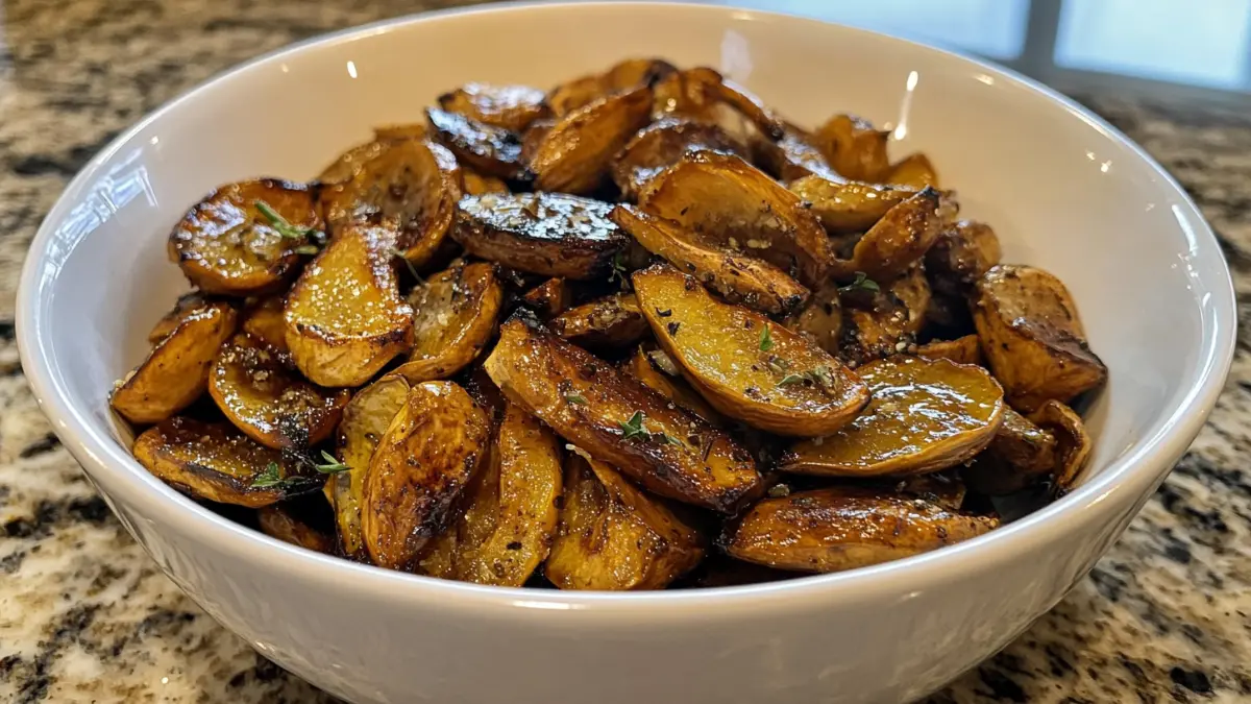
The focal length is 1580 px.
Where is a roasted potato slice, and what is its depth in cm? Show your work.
Pixel: (620, 418)
Edge pixels: (495, 346), (751, 493)
Apparent size = sqrt((751 - 495)^2 + (493 - 346)^2) = 295 px
True size: about 5.6 cm
Distance from the camera = focal length * true size / apparent size = 1580 * 5.6 / 295 = 30.0 cm
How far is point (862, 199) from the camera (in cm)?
35.6
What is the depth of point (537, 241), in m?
0.33
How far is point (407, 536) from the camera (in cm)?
29.5
